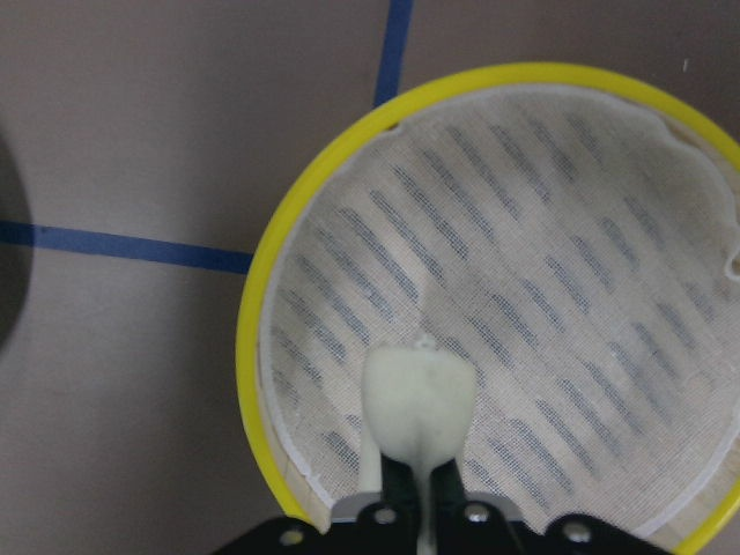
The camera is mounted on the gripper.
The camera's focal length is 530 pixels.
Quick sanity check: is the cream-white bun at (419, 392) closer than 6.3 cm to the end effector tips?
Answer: Yep
